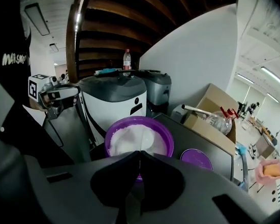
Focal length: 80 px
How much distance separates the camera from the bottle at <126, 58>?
about 56.6 centimeters
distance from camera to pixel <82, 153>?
about 101.7 centimeters
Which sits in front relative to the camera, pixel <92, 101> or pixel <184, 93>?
pixel <92, 101>
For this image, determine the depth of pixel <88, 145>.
about 115.5 centimeters
